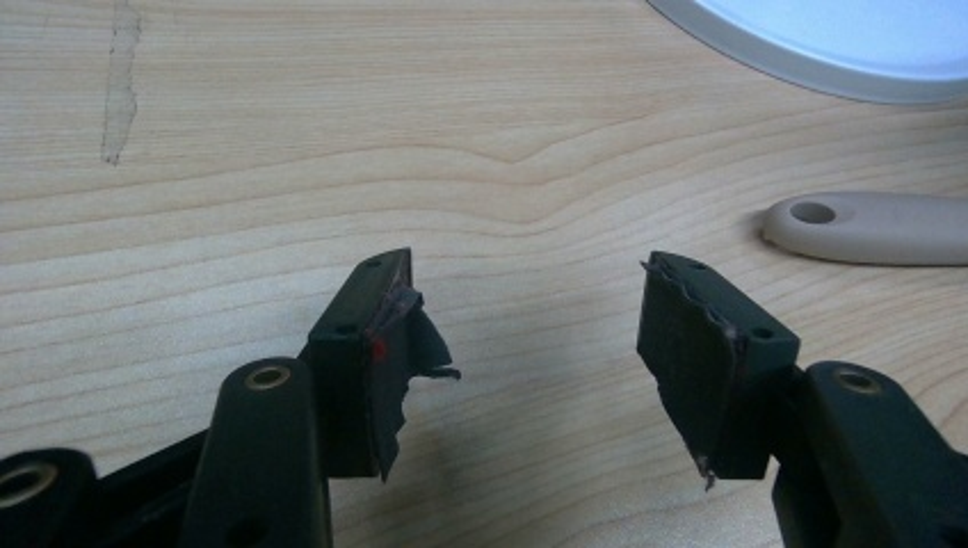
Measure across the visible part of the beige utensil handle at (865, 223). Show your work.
Physical span ~ 2.2 cm
Opposite edges: (865, 192), (865, 261)
Apparent span = 261 - 192 = 69 px
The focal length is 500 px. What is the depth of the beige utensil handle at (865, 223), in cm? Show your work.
Depth = focal length * physical span / apparent span = 500 * 2.2 / 69 = 15.9 cm
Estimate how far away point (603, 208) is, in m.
0.16
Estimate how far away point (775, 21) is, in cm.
20.9
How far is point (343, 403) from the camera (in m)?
0.07
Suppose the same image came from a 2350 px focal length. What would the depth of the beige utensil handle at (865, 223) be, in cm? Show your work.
Depth = focal length * physical span / apparent span = 2350 * 2.2 / 69 = 74.9 cm
